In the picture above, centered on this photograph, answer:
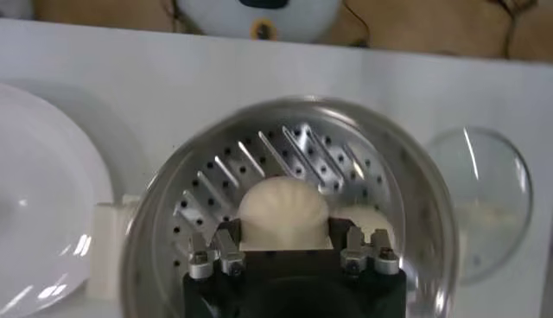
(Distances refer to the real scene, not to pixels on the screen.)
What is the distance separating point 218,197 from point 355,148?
0.16 m

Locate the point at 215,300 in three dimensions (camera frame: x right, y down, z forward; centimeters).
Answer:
(-2.8, 6.0, 12.4)

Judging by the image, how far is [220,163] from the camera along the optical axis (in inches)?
11.47

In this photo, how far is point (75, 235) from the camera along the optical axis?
0.40 m

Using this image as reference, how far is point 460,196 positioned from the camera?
0.52 m

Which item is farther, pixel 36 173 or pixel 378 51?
pixel 378 51

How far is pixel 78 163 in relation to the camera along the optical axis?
1.262ft

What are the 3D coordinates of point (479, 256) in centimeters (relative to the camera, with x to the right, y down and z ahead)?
(38.8, 17.7, 54.3)

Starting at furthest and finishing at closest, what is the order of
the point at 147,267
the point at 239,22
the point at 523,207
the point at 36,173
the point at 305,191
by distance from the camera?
the point at 239,22
the point at 523,207
the point at 36,173
the point at 147,267
the point at 305,191

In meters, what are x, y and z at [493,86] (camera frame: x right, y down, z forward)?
(0.386, -0.138, 0.505)

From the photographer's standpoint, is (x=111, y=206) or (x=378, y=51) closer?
(x=111, y=206)

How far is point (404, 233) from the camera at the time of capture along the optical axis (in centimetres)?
33.0

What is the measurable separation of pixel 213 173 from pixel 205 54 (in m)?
0.21

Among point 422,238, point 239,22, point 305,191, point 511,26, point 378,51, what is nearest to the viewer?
point 305,191

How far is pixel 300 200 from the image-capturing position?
0.23 m

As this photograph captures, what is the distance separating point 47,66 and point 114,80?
0.279 ft

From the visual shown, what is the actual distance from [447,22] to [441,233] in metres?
1.25

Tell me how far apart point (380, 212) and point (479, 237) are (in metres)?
0.35

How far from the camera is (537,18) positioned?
1.25m

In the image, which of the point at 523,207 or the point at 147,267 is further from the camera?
the point at 523,207

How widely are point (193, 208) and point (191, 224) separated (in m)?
0.02

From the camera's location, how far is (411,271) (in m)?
0.31

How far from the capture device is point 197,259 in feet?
0.50
